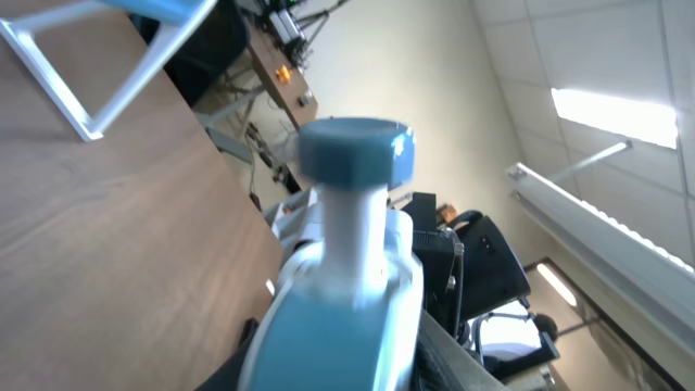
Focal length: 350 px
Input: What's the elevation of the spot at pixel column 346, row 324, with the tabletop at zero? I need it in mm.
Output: 352 millimetres
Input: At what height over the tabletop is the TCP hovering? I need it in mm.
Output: 342 millimetres
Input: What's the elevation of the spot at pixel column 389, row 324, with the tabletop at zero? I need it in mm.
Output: 360 millimetres
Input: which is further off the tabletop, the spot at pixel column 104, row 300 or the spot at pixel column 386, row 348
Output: the spot at pixel column 386, row 348
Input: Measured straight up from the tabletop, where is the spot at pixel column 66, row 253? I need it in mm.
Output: 0 millimetres
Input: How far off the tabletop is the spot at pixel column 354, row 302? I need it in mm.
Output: 355 millimetres
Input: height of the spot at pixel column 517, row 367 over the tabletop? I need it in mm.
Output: 402 millimetres
